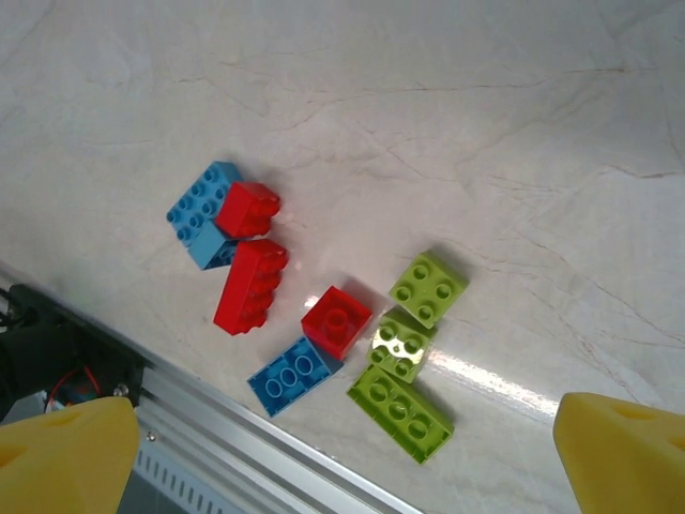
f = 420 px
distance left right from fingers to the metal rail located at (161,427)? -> Left 162 mm.
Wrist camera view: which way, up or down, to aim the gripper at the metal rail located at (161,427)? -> Down.
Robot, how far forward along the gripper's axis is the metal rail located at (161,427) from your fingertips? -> About 203 mm.
